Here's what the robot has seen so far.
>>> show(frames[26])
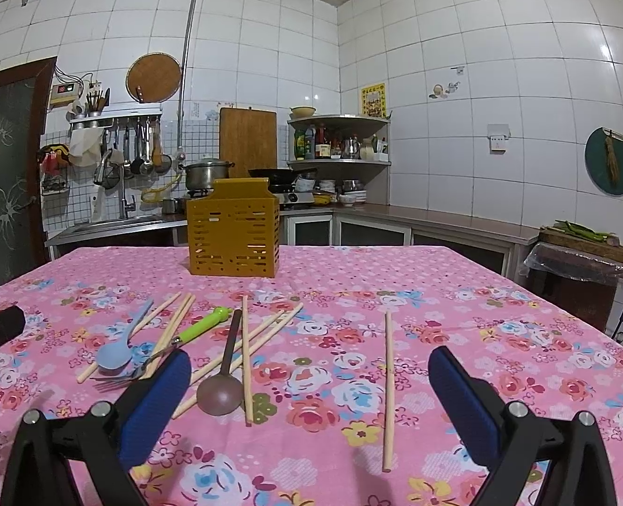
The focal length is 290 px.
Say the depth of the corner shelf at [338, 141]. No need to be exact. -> approximately 204 centimetres
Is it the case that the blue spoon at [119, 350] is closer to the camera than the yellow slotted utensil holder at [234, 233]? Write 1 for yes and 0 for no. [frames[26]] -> 1
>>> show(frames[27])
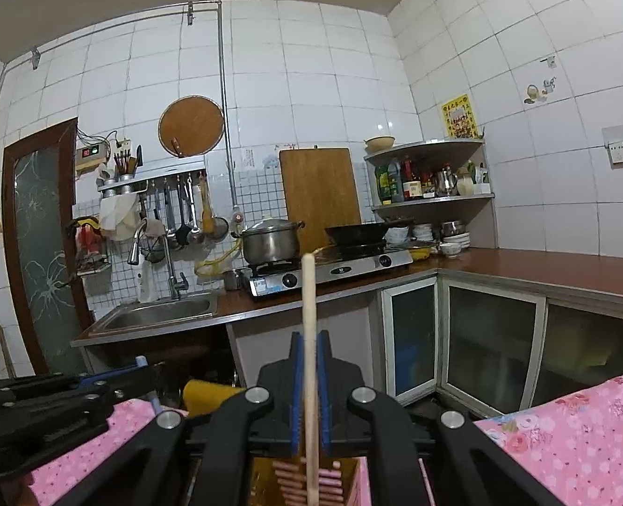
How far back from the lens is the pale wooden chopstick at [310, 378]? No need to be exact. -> approximately 11 centimetres
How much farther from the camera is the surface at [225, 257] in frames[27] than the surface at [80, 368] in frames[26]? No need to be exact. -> 124 centimetres
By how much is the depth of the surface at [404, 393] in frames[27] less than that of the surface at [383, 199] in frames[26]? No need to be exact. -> 86 centimetres
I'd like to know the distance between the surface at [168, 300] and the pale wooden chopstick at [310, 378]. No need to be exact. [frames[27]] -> approximately 136 centimetres
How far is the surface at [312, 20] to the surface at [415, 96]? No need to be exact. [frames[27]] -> approximately 94 centimetres
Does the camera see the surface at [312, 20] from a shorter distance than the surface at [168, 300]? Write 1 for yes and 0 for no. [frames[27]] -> 0
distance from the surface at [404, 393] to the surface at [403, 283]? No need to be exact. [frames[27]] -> approximately 55 centimetres
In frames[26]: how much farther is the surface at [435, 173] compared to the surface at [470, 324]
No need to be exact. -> approximately 139 centimetres
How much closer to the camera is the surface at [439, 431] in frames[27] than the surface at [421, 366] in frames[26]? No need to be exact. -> 17 centimetres
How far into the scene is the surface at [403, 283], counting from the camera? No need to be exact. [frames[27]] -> approximately 114 centimetres
